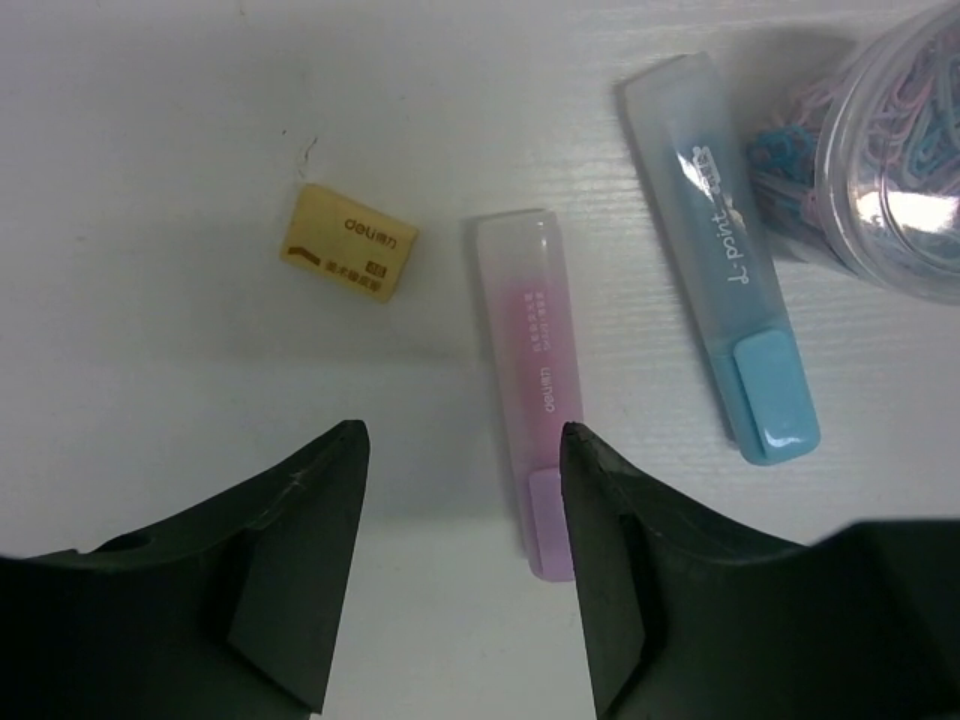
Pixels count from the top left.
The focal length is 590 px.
For the blue-ended highlighter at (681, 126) versus the pastel pink stick at (518, 246), the item nearer the tool tip is the pastel pink stick.
The distance from the camera to the beige eraser comes out to 158mm.
The TCP must translate sideways to align with the beige eraser, by 31mm left.
